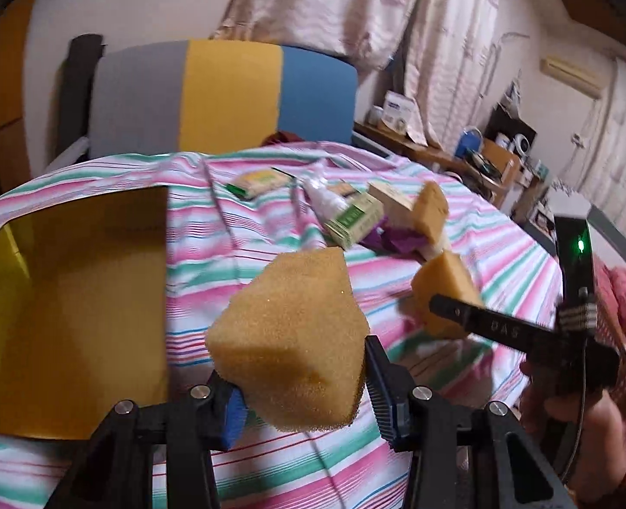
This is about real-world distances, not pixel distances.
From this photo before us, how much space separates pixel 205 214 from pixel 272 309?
28.2cm

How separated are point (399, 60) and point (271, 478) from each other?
1721 mm

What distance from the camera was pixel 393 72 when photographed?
49.58 inches

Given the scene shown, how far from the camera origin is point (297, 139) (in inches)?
30.95

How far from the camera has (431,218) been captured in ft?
1.022

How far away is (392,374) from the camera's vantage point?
0.082 meters

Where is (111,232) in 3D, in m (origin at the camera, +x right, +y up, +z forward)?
(-0.256, 0.033, 0.268)

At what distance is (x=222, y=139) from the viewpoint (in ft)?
2.972

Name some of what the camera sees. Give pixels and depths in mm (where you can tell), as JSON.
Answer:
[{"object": "sponge block", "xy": [293, 336], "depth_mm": 73}, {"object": "yellow box", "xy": [65, 297]}]

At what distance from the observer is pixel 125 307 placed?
0.643 feet

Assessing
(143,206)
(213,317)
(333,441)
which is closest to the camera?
(333,441)

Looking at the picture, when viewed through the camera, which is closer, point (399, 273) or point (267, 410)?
point (267, 410)

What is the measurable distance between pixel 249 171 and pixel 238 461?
46.5 centimetres

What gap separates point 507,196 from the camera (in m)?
1.924

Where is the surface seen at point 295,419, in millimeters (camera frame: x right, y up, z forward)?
(-6, -59, 82)

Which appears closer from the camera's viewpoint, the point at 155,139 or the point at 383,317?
the point at 383,317

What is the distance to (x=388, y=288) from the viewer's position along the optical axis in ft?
0.944

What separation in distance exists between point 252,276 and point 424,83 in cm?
155.2
